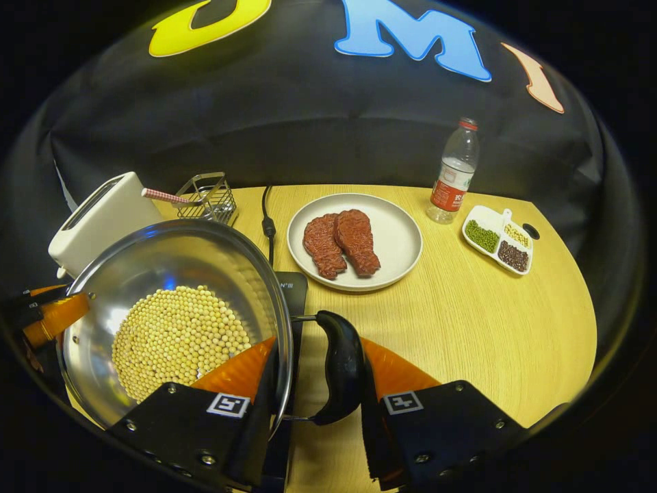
Operator: Order point (285, 182) and point (452, 365) by distance to the camera: which is closest?
Robot: point (452, 365)
Operator: Order point (229, 279) and point (317, 207) by distance to the camera: which is closest?
Robot: point (229, 279)
Operator: Order point (408, 225) and point (335, 328) by distance to the camera: which is closest?
Robot: point (335, 328)
Operator: How much distance lies between point (285, 182) and point (335, 328), point to point?
Robot: 17.7 inches
Operator: Tell me the distance between the camera and point (231, 372).
Robot: 3.2 inches
Operator: I want to know how far point (229, 279) is from point (231, 372).
Robot: 4.7 inches
Operator: How far does point (408, 225) sit from point (452, 365)?
Robot: 10.2 inches
